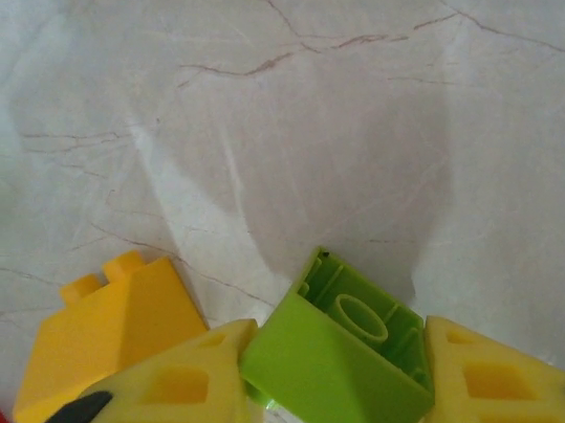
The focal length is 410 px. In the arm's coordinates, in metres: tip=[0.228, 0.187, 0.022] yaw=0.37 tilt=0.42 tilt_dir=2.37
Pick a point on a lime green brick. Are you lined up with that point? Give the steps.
Lime green brick: at (339, 352)
Spot straight below the gripper: (336, 346)
Gap right in the image ≈ 0.005 m
Gap up in the image ≈ 0.010 m
Image right, in the arm's axes = (cos(yaw), sin(yaw)) = (cos(0.37), sin(0.37)) = (0.932, 0.362)
Image up, in the arm's axes = (-sin(yaw), cos(yaw)) = (-0.362, 0.932)
Move = gap right · image right + gap up · image up = 0.005 · (0.932, 0.362) + 0.010 · (-0.362, 0.932) = (0.001, 0.011) m
Goal = tip + move = (0.228, 0.187) + (0.001, 0.011) = (0.229, 0.198) m
Distance to move = √(0.001² + 0.011²) = 0.011 m
Lined up (within 0.02 m)? 0.011 < 0.02, so yes
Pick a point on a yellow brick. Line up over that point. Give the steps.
Yellow brick: at (114, 320)
Spot straight below the gripper: (336, 346)
Gap right in the image ≈ -0.047 m
Gap up in the image ≈ 0.008 m
Image right, in the arm's axes = (cos(yaw), sin(yaw)) = (cos(0.37), sin(0.37)) = (0.932, 0.362)
Image up, in the arm's axes = (-sin(yaw), cos(yaw)) = (-0.362, 0.932)
Move = gap right · image right + gap up · image up = -0.047 · (0.932, 0.362) + 0.008 · (-0.362, 0.932) = (-0.047, -0.010) m
Goal = tip + move = (0.228, 0.187) + (-0.047, -0.010) = (0.181, 0.177) m
Distance to move = √((-0.047)² + (-0.010)²) = 0.048 m
Lined up already (within 0.02 m)? 0.048 ≥ 0.02, so no
